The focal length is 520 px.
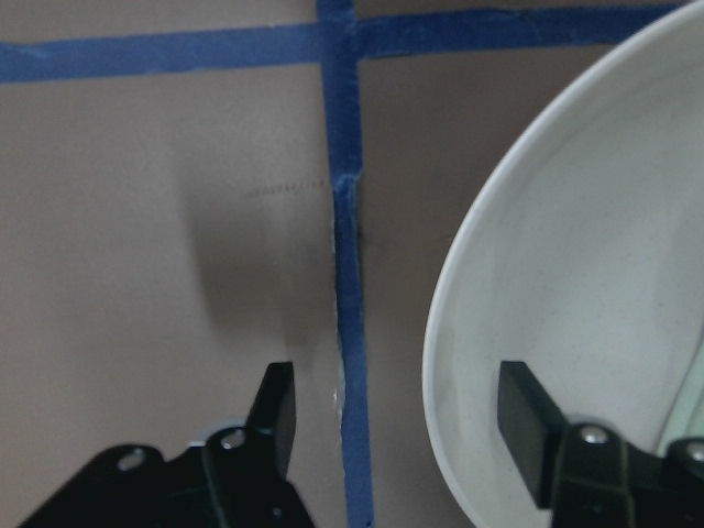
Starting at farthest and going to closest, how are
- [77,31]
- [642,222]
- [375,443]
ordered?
1. [375,443]
2. [642,222]
3. [77,31]

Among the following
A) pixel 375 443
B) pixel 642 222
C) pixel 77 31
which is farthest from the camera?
pixel 375 443

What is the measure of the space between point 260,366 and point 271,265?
3.6 centimetres

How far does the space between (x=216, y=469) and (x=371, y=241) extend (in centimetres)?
8.3

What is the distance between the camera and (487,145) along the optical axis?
0.497ft

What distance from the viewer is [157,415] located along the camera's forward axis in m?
0.18

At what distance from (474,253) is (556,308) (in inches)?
1.46

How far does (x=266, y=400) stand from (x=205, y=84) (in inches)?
3.42

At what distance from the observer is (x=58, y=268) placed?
0.513 ft

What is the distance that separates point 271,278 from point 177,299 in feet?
0.10

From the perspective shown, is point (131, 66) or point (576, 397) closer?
point (131, 66)

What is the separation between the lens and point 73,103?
14.1 centimetres

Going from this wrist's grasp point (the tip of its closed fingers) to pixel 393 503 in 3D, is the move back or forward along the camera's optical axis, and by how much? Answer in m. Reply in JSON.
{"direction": "forward", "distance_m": 0.037}

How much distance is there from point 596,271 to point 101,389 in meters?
0.17

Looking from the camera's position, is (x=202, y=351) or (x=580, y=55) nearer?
(x=580, y=55)

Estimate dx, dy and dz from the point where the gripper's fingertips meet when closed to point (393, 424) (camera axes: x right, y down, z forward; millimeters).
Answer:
(0, 19, 24)

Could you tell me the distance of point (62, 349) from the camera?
165mm

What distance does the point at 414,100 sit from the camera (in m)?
0.15

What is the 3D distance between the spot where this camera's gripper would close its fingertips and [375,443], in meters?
0.04

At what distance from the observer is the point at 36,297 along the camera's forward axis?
0.16 meters

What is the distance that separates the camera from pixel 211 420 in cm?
17.8

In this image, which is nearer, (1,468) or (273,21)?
(273,21)

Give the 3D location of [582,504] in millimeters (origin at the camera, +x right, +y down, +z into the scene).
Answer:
(34, 37, 79)

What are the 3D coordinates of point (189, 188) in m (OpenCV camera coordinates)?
(-0.050, -0.022, 0.151)

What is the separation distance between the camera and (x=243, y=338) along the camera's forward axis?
168 mm

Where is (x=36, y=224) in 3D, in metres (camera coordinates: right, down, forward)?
(-0.096, -0.011, 0.151)

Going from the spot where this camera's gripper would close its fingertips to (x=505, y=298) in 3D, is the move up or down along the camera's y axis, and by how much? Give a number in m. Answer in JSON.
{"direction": "up", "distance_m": 0.027}
